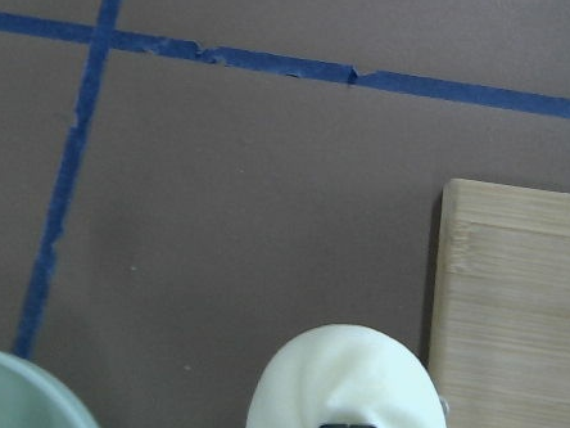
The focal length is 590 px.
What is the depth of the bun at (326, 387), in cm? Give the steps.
Real span ≈ 5.4 cm
Endpoints: (257, 387), (434, 387)
Span in the image = 434 - 257 = 177 px
Distance = focal length × real span / span in the image = 590 × 5.4 / 177 = 18.0 cm
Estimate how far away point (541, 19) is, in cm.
30.1
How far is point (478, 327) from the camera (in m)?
0.252
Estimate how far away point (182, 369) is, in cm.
26.5
